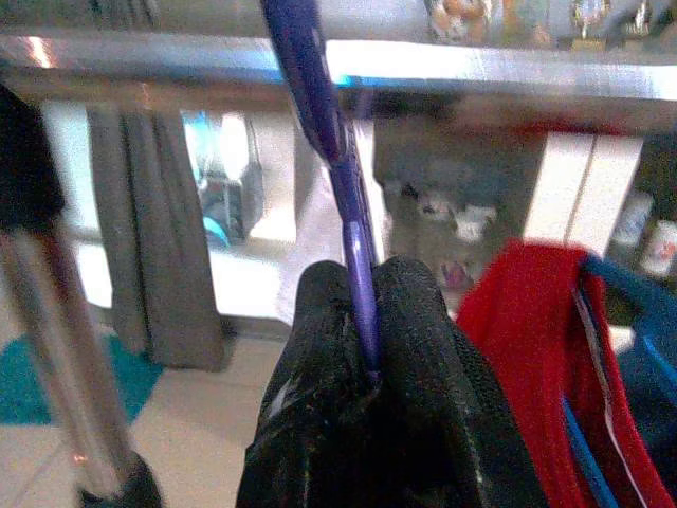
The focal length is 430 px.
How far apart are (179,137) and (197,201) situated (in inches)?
6.36

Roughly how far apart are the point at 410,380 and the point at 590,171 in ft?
2.348

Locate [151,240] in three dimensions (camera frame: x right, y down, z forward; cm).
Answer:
(-42.8, -1.9, 98.6)

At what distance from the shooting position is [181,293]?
3.504 feet

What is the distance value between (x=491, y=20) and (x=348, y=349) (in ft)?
3.014

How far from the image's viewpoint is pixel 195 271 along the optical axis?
107.1 centimetres

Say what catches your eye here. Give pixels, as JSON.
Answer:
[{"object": "purple hanger", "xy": [335, 159]}]

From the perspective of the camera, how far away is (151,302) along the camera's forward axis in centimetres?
107.5

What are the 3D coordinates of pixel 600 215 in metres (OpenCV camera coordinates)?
(0.420, -0.054, 0.683)

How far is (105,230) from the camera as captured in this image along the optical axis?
995 millimetres

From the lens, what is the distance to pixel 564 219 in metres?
0.701

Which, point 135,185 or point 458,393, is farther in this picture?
point 135,185

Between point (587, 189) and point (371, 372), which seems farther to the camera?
point (587, 189)

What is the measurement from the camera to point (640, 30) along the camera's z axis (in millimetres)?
810

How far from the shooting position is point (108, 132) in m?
0.891

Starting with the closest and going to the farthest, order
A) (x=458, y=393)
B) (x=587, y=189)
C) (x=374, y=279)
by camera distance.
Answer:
(x=458, y=393) < (x=374, y=279) < (x=587, y=189)

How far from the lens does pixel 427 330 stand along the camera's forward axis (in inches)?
2.60

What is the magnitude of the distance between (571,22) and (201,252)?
94.6 centimetres
